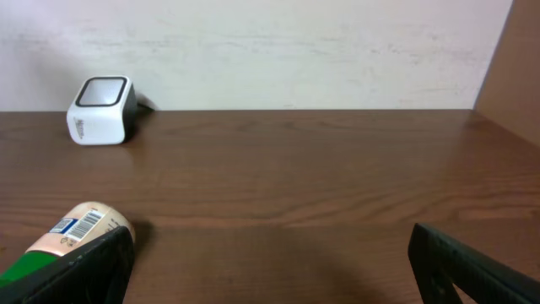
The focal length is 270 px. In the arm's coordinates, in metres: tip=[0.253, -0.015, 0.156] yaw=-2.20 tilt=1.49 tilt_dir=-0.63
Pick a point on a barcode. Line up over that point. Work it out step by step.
Barcode: at (93, 216)
Where the gripper would land: below the picture
Offset right in the picture ≈ -0.153 m
Offset up in the picture ≈ 0.111 m
Picture right, in the arm's axes = (cos(yaw), sin(yaw)) = (cos(-2.20), sin(-2.20)) = (-0.589, -0.808)
Picture up, in the arm's axes = (-sin(yaw), cos(yaw)) = (0.808, -0.589)
Move = offset right × picture right + offset up × picture up = -0.153 × (-0.589, -0.808) + 0.111 × (0.808, -0.589) = (0.180, 0.058) m
New position = tip + move = (0.253, -0.015) + (0.180, 0.058) = (0.433, 0.043) m
Length of the move = √(0.180² + 0.058²) = 0.189 m
Lined up before the move (within 0.02 m)? 0.189 ≥ 0.02, so no
